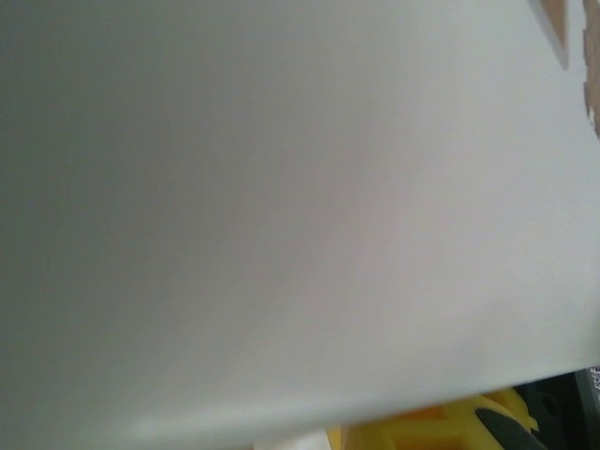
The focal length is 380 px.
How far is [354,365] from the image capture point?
0.217 ft

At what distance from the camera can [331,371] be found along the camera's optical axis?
0.207 feet

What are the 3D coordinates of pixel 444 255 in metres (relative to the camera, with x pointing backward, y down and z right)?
(-0.082, 0.007, 0.031)

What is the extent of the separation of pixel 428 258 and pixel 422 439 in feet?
0.11

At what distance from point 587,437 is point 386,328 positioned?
110 mm

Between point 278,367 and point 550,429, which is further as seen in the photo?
point 550,429

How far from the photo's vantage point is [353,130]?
0.07 m

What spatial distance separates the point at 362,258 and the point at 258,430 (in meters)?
0.03

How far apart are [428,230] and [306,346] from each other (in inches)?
1.45

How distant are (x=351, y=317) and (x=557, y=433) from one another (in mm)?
118

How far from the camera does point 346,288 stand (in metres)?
0.07

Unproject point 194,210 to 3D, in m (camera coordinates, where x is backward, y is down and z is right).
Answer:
(-0.051, -0.002, -0.014)

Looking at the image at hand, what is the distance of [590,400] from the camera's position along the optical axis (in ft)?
0.44

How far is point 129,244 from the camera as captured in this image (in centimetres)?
4.6

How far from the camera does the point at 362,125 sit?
7.0 centimetres

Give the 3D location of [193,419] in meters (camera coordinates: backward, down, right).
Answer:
(-0.052, 0.027, -0.015)

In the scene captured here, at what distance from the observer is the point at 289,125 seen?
0.199 feet

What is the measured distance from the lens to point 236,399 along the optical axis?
0.178 feet

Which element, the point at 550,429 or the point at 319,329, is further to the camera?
the point at 550,429

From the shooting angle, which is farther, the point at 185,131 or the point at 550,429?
the point at 550,429
